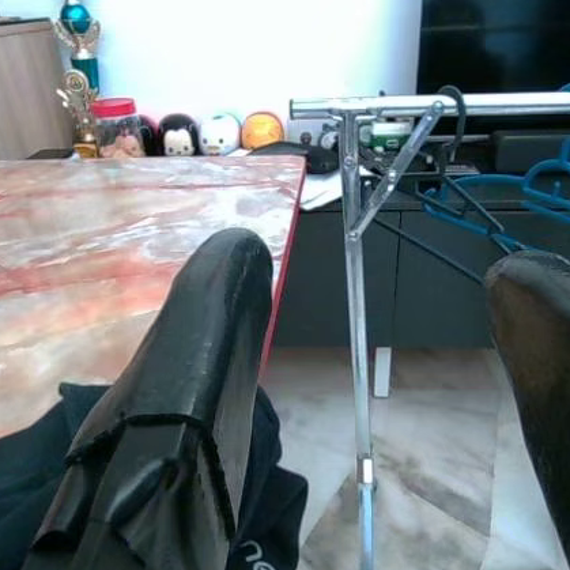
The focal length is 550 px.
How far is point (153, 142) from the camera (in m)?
1.322
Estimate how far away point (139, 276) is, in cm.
43.6
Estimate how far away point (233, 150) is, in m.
1.305
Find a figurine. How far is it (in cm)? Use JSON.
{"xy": [219, 131], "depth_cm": 128.5}
